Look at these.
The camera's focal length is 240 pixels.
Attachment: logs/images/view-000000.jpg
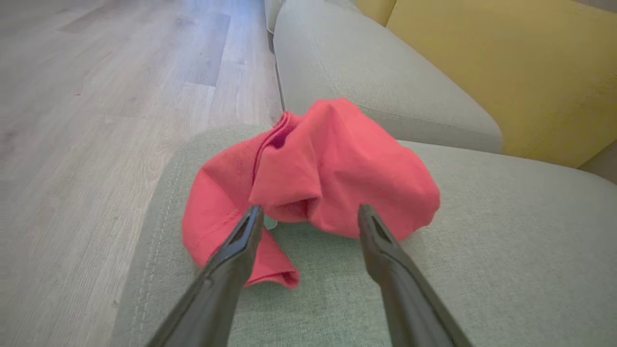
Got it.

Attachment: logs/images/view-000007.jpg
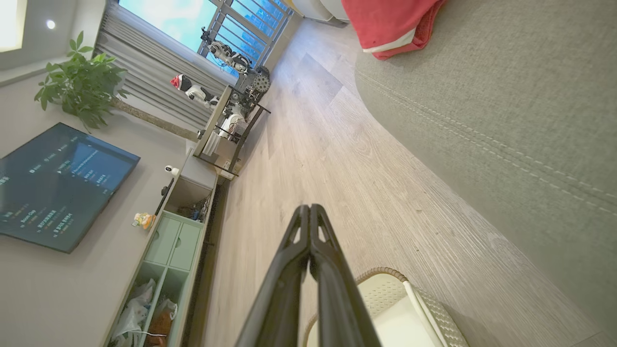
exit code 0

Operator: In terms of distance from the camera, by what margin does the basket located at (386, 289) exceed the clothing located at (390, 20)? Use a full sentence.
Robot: Compared with the clothing located at (390, 20), the basket located at (386, 289) is farther from the lens by 219 mm.
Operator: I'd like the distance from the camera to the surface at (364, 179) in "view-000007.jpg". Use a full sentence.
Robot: The estimated depth of the surface at (364, 179) in "view-000007.jpg" from the camera is 821 mm.
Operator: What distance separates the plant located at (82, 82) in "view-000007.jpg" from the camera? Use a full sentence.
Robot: Along the camera's viewing axis, the plant located at (82, 82) in "view-000007.jpg" is 2613 mm out.
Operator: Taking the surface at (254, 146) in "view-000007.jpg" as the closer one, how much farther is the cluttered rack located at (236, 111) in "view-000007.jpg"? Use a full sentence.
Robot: The distance from the camera to the cluttered rack located at (236, 111) in "view-000007.jpg" exceeds that to the surface at (254, 146) in "view-000007.jpg" by 1100 mm.
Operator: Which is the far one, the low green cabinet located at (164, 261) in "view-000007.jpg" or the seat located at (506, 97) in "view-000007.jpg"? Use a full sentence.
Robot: From the camera's viewpoint, the farther of the low green cabinet located at (164, 261) in "view-000007.jpg" and the seat located at (506, 97) in "view-000007.jpg" is the low green cabinet.
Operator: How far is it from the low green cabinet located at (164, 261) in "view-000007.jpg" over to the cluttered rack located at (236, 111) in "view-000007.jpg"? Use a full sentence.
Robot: The cluttered rack located at (236, 111) in "view-000007.jpg" lies at a distance from the low green cabinet located at (164, 261) in "view-000007.jpg" of about 2412 mm.
